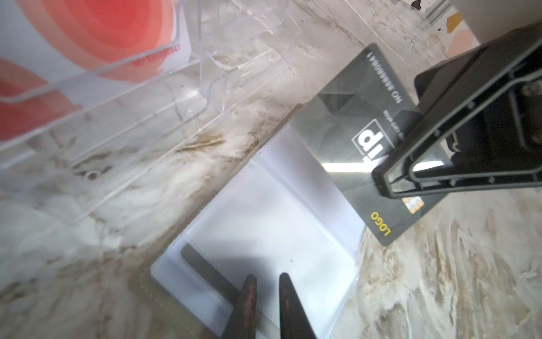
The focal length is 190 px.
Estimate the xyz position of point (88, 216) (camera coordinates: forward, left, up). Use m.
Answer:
(0.087, 0.082, -0.017)

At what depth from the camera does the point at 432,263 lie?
0.584 feet

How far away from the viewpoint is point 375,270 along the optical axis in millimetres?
146

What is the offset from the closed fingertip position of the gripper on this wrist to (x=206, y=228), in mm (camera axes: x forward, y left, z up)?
(5, 32, 25)

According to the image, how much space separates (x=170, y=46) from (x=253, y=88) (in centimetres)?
7.4

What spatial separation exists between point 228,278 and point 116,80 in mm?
98

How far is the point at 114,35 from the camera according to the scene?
7.3 centimetres

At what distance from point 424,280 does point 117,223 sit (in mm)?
231

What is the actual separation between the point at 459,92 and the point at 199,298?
0.152 m

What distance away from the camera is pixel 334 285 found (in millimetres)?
118

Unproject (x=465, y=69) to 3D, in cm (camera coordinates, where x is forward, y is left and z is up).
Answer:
(9.9, -10.3, 5.2)

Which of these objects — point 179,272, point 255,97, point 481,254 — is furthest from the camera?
point 481,254

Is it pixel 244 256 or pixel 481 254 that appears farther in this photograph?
pixel 481 254

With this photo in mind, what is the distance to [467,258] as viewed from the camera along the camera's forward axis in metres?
0.205

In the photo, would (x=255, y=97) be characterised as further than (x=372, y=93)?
Yes

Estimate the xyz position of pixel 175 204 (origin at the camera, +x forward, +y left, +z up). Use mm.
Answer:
(104, 50, -14)

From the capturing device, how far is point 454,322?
0.539 feet

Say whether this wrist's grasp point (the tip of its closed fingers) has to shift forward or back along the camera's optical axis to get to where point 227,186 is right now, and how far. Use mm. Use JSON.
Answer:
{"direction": "forward", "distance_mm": 20}

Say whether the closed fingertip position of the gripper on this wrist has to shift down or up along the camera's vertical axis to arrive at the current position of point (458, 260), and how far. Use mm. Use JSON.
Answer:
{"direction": "down", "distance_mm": 31}

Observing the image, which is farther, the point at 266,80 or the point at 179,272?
the point at 266,80

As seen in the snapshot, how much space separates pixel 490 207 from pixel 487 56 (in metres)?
0.303

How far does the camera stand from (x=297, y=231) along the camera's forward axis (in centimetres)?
11.8

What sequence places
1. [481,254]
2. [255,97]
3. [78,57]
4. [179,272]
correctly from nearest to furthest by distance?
1. [78,57]
2. [179,272]
3. [255,97]
4. [481,254]

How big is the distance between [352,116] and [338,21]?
10.11 inches

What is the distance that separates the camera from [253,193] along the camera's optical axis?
0.115 meters

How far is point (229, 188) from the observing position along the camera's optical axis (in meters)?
0.114

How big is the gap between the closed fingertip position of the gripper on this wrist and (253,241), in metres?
0.021
